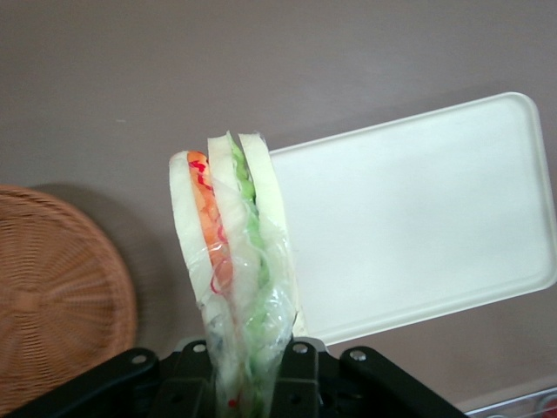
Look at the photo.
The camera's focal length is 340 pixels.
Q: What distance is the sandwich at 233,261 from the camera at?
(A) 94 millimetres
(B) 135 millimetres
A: B
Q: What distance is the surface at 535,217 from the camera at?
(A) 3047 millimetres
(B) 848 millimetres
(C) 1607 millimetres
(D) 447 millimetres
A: D
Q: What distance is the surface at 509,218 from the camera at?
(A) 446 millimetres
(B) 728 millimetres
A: A
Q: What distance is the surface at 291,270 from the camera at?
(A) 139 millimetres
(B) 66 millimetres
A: A
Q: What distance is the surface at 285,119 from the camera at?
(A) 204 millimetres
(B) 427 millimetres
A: B
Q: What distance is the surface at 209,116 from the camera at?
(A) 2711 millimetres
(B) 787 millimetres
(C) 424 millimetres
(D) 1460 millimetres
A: C
